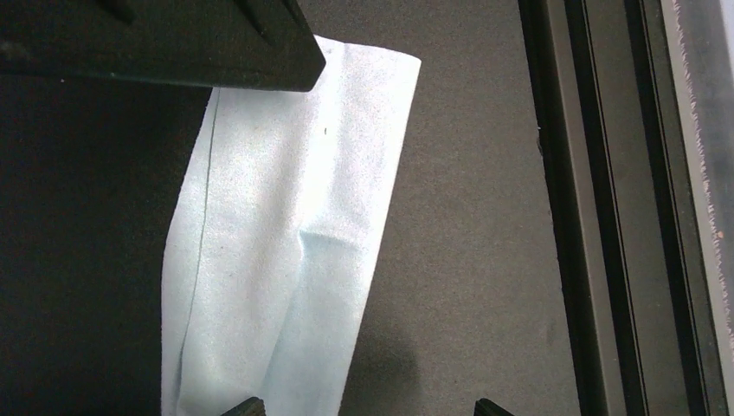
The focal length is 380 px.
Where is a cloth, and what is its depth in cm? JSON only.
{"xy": [281, 212], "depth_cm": 12.5}
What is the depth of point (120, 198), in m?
0.118
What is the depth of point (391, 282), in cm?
13.3
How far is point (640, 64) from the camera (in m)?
0.161
